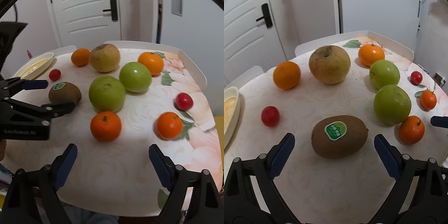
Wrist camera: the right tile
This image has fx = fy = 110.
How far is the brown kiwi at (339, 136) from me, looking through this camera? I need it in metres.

about 0.099 m

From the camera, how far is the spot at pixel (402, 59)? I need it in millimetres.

about 228 mm

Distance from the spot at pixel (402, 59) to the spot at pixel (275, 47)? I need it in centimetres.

about 109.9 cm

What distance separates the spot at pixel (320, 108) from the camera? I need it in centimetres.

about 16.2 cm

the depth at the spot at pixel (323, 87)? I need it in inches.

about 7.3 in

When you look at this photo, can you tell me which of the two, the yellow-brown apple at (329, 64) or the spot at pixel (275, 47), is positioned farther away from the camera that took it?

the spot at pixel (275, 47)

